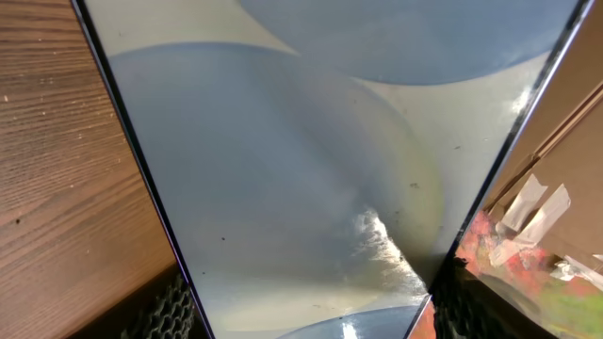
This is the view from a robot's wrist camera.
**Homework: in the wrist camera image, how far above or below the gripper axis is the phone (inches)? Count down as positive.**
-2.2

**To get my fingers lined up with the phone, which way and how far do I move sideways (inches)? Count right as positive.**
+0.2

**Estimate the camera's range to the phone. (in inches)**
2.4

